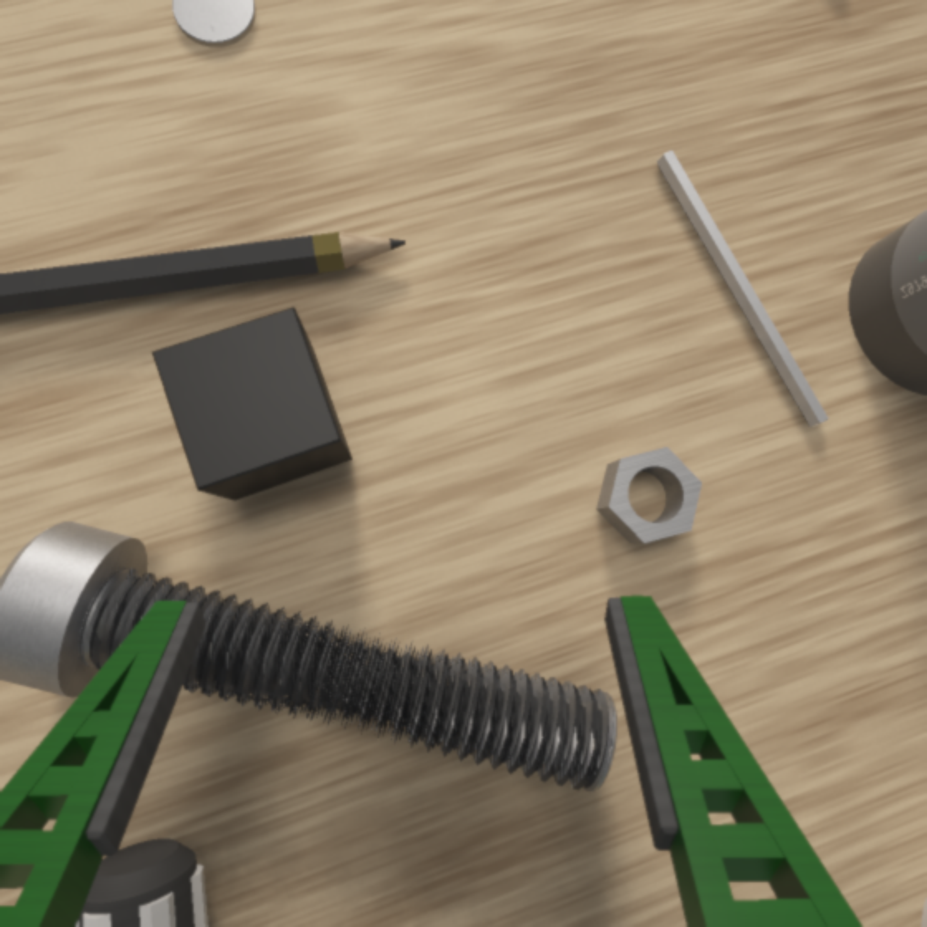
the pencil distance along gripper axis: 75 mm
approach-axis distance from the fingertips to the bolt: 10 mm
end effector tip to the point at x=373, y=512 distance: 54 mm
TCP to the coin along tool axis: 126 mm
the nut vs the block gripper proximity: The block
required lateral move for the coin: Left
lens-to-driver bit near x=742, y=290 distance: 160 mm
